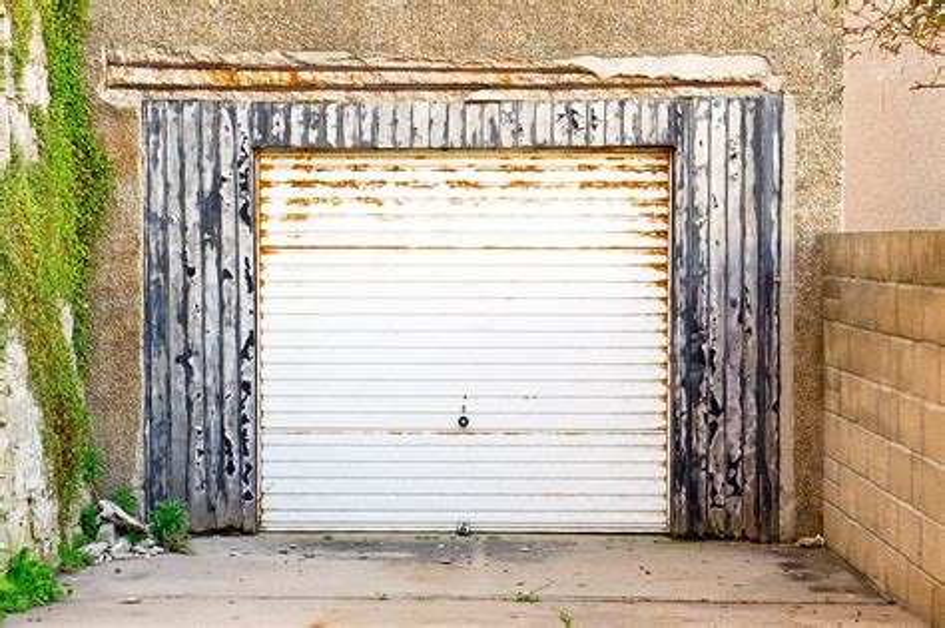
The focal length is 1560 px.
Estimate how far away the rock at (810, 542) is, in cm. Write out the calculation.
Endpoints: (795, 543), (825, 540)
Physical size ≈ 18.3 cm
Apparent size = √((825 − 795)² + (543 − 540)²) = 30 px
Depth = focal length × physical size ÷ apparent size = 1560 × 18.3 ÷ 30 = 951.6 cm
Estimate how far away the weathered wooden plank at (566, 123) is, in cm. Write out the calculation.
Endpoints: (565, 103), (572, 148)
Physical size ≈ 27.2 cm
Apparent size = √((572 − 565)² + (148 − 103)²) = 46 px
Depth = focal length × physical size ÷ apparent size = 1560 × 27.2 ÷ 46 = 922.4 cm
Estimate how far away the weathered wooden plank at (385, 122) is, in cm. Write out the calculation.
Endpoints: (387, 101), (383, 148)
Physical size ≈ 28.6 cm
Apparent size = √((387 − 383)² + (148 − 101)²) = 47 px
Depth = focal length × physical size ÷ apparent size = 1560 × 28.6 ÷ 47 = 949.3 cm
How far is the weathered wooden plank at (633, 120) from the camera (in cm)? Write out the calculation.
Endpoints: (633, 100), (631, 145)
Physical size ≈ 27.0 cm
Apparent size = √((633 − 631)² + (145 − 100)²) = 45 px
Depth = focal length × physical size ÷ apparent size = 1560 × 27.0 ÷ 45 = 936.0 cm
